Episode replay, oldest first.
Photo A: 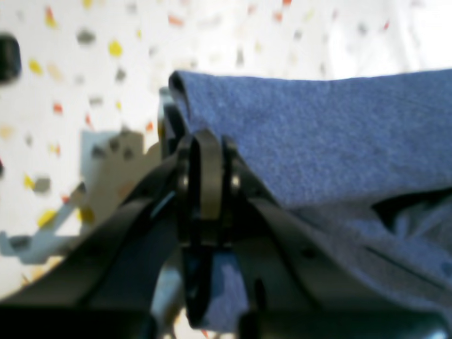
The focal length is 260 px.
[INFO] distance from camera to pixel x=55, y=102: 16.7 cm.
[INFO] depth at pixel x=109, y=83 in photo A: 17.2 cm.
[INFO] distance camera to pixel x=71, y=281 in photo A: 5.2 cm.
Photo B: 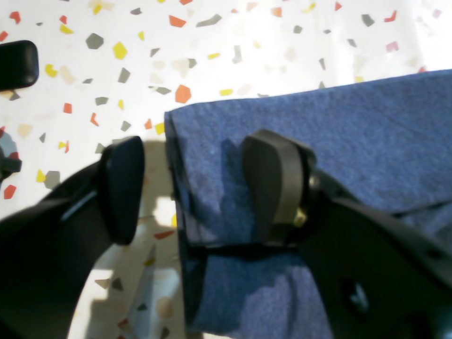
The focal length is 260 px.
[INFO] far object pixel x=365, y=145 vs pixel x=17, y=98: Pixel x=17, y=98.
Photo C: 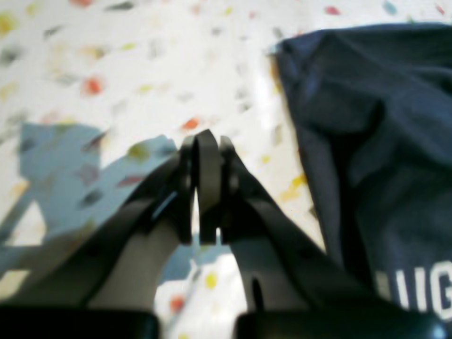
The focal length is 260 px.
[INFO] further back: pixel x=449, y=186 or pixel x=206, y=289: Pixel x=449, y=186.
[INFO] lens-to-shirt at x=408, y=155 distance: 19.4 cm.
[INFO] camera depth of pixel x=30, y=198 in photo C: 13.6 cm.
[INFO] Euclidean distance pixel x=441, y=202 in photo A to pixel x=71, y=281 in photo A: 20.0 cm.
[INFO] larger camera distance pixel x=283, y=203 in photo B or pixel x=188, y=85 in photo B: Pixel x=188, y=85 in photo B.
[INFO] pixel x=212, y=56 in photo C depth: 17.3 cm.
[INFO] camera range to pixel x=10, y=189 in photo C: 13.3 cm.
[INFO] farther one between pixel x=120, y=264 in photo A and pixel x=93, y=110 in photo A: Pixel x=93, y=110 in photo A.
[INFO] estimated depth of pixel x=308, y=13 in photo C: 20.0 cm.
